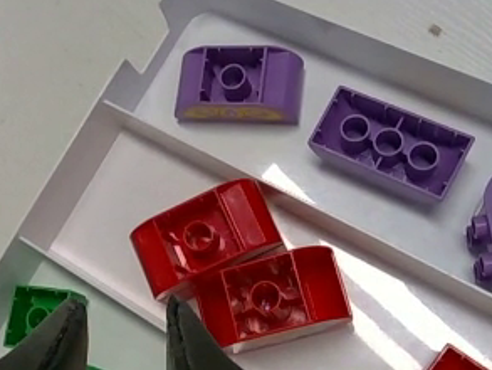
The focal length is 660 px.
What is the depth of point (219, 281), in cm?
28.0
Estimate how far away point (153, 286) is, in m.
0.293
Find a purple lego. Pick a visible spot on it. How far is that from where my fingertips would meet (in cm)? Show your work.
Where the fingertips would meet: at (125, 315), depth ≈ 14.9 cm
Purple lego: at (251, 84), depth ≈ 32.9 cm
Ahead = object depth - fingertip depth = 32.9 - 14.9 = 18.0 cm
Right of the fingertips ≈ 5.5 cm
Down from the fingertips ≈ -9.5 cm
Distance = sqrt(ahead^2 + right^2 + down^2) = sqrt(18.0^2 + 5.5^2 + (-9.5)^2) = 21.1 cm
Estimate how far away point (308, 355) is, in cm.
30.1
